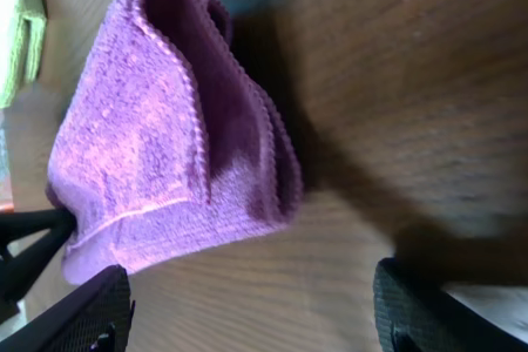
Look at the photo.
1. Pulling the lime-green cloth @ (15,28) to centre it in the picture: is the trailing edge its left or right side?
Left
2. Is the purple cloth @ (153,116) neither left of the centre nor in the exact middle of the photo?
No
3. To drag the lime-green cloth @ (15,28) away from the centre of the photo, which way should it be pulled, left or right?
Left
